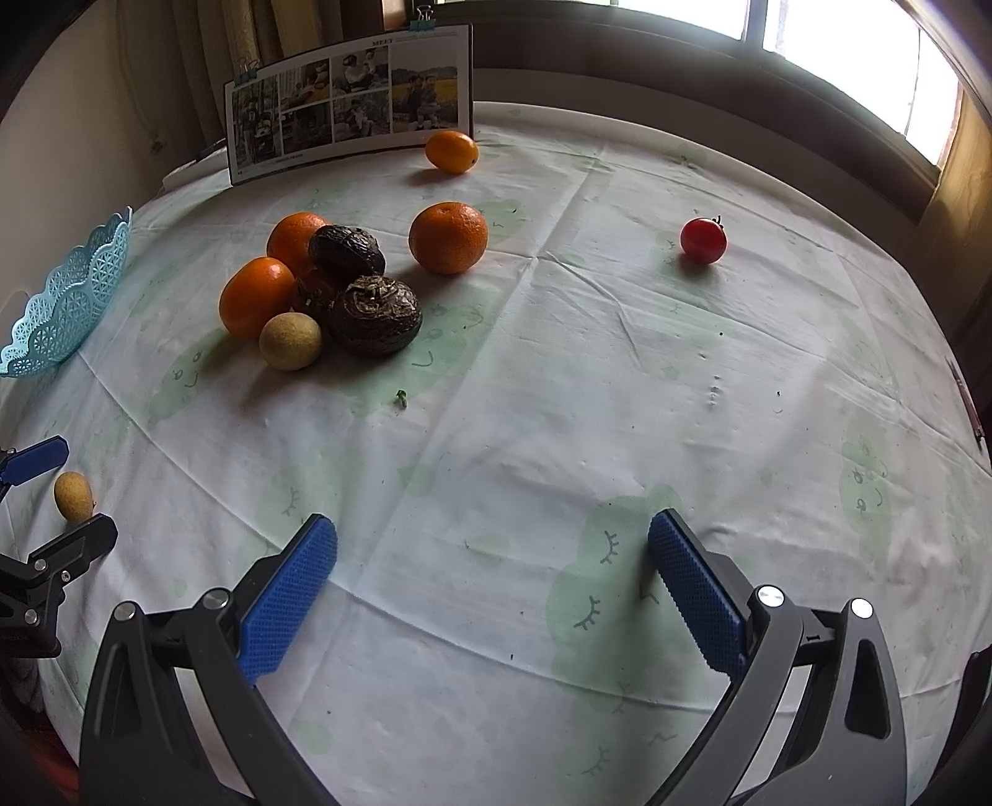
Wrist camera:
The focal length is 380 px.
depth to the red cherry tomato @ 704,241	18 centimeters.
